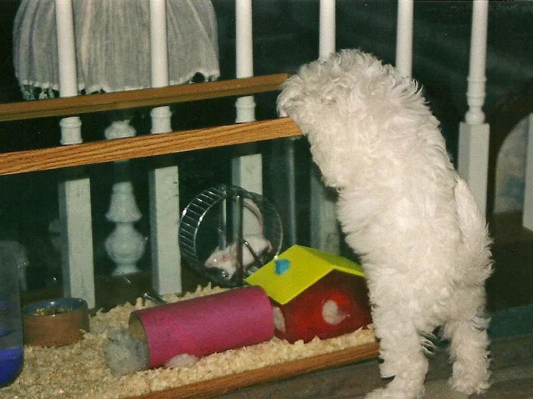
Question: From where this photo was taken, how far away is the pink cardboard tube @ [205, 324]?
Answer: approx. 1066mm

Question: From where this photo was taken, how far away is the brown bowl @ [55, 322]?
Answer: approx. 1099mm

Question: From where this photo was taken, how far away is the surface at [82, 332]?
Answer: approx. 1123mm

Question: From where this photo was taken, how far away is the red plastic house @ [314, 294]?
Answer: approx. 1100mm

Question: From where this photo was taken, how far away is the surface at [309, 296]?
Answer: approx. 1099mm

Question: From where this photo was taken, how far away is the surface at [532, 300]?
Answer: approx. 1268mm

